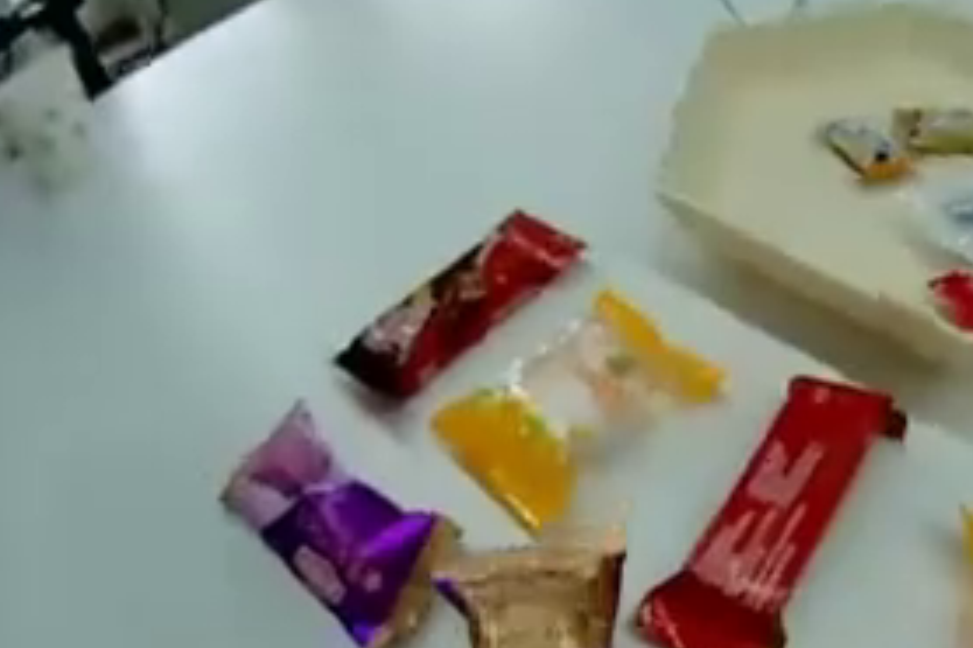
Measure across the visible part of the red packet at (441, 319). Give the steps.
Physical span ≈ 8.9 cm
Edges: (363, 383), (557, 227)
Span in the image = √((557 − 363)² + (383 − 227)²) = 249 px
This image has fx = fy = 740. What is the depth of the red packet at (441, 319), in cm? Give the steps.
Distance = focal length × physical span / span in the image = 740 × 8.9 / 249 = 26.4 cm
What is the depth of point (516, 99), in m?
0.37
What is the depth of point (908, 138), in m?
0.27
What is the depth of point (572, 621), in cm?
12.2
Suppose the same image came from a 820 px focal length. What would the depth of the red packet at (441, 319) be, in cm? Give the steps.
Distance = focal length × physical span / span in the image = 820 × 8.9 / 249 = 29.3 cm
